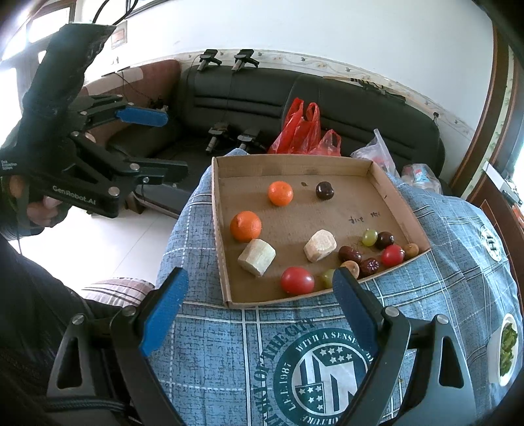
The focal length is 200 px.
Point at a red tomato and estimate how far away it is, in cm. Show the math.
Position in the image: (297, 281)
Endpoints: (280, 280), (314, 280)
Size in pixels = 314 - 280 = 34 px
Physical size ≈ 3.4 cm
Depth = focal length * physical size / size in pixels = 200 * 3.4 / 34 = 20.0 cm
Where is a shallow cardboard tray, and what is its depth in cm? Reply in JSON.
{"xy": [366, 200], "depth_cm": 31.2}
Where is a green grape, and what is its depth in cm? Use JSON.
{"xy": [370, 237], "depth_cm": 24.3}
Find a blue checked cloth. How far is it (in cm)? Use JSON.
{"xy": [290, 363], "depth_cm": 15.6}
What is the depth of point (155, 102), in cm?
112.2
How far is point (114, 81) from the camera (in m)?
0.792
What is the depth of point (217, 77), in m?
1.041
